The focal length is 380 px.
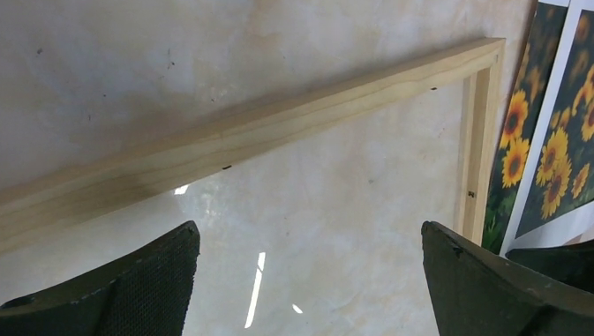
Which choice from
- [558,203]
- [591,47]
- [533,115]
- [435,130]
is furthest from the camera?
[558,203]

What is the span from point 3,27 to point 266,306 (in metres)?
0.172

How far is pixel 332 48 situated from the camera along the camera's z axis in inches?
7.43

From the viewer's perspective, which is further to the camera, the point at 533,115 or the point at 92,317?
the point at 533,115

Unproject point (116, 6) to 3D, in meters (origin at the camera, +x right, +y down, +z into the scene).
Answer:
(-0.061, -0.055, 0.133)

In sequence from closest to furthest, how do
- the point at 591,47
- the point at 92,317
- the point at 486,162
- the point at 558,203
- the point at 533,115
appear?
the point at 92,317 < the point at 486,162 < the point at 533,115 < the point at 591,47 < the point at 558,203

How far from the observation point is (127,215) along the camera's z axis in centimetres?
15.6

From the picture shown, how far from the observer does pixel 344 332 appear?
0.269 metres

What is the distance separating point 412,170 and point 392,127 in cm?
4.2

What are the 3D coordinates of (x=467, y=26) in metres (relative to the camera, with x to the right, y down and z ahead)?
(0.109, -0.091, 0.242)

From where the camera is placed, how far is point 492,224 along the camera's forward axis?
351mm

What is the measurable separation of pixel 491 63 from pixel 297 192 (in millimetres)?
157

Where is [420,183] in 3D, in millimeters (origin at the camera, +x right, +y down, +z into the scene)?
(87, 11, 266)

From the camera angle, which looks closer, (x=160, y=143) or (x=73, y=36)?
(x=73, y=36)

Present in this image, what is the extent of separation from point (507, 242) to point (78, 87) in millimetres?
402

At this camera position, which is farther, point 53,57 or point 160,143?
point 160,143

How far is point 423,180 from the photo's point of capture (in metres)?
0.266

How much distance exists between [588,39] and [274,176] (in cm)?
34.5

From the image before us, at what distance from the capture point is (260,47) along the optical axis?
16.7cm

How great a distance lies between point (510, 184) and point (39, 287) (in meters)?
0.360

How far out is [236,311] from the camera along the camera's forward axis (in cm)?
20.5

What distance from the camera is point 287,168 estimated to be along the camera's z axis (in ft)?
0.640

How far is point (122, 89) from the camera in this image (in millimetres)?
141
